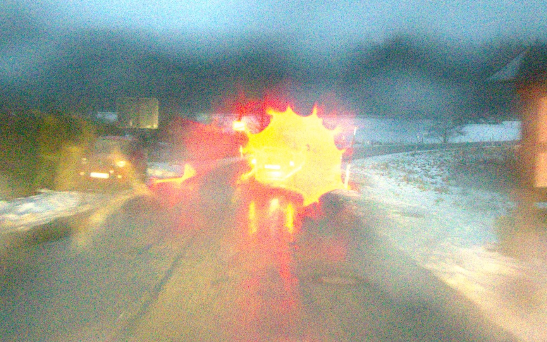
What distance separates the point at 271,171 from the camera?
20.6 m

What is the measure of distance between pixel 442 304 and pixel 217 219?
668 centimetres

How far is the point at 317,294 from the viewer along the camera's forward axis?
22.2ft

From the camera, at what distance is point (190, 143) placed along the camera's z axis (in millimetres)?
61179

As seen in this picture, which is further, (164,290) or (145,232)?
(145,232)

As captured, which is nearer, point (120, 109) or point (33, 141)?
point (33, 141)

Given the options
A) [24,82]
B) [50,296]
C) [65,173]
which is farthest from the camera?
[24,82]

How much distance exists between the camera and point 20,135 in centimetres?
1497

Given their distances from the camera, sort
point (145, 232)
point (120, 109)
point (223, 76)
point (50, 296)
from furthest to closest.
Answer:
1. point (223, 76)
2. point (120, 109)
3. point (145, 232)
4. point (50, 296)

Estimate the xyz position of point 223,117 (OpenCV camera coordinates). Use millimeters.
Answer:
(-3923, -3966, 48726)

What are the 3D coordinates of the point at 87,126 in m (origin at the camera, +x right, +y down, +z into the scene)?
(-6.06, -1.39, 20.14)

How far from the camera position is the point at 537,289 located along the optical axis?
23.2ft

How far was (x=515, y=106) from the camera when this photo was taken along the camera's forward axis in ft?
29.0

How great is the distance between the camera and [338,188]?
79.0 ft

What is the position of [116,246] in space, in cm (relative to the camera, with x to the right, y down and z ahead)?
(-228, 104, 904)

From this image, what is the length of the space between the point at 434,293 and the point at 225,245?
3478 millimetres

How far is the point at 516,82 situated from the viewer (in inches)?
347

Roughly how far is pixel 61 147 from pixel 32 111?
1.49m

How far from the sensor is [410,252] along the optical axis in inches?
387

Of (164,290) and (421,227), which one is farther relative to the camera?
(421,227)

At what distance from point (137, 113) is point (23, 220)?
16.8 m

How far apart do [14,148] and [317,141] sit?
12.4 metres

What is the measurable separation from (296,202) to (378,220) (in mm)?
6700
